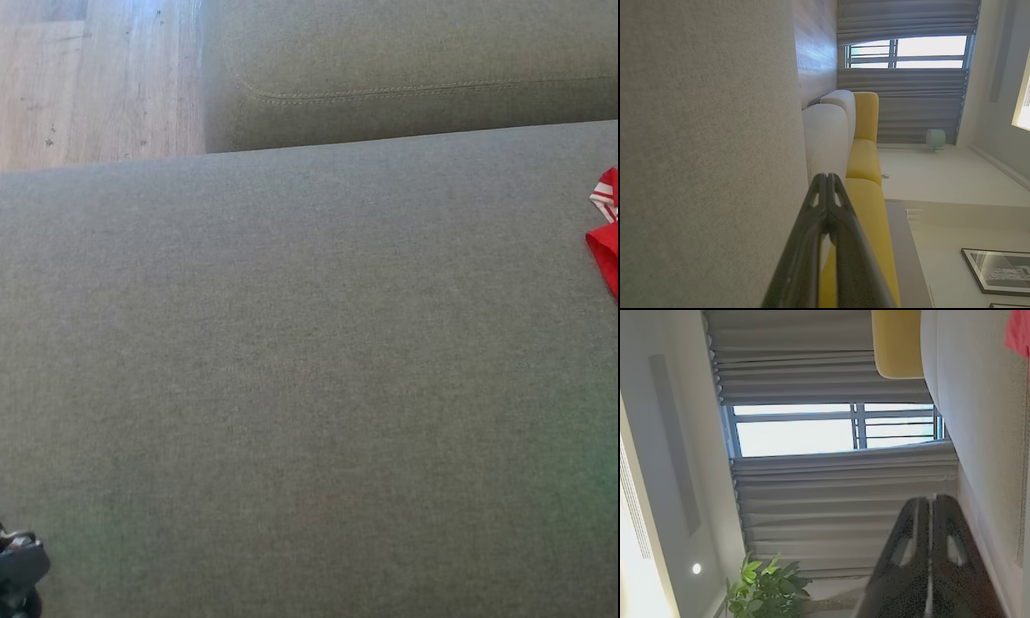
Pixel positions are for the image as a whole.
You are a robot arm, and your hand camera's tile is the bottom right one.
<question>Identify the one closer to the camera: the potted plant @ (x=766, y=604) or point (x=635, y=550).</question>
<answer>point (x=635, y=550)</answer>
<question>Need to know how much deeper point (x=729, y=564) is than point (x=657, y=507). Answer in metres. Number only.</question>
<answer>0.83</answer>
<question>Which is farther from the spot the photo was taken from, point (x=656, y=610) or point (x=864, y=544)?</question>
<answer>point (x=864, y=544)</answer>
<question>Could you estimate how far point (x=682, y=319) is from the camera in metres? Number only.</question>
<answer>3.75</answer>
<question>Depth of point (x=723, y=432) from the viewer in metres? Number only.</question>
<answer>4.03</answer>
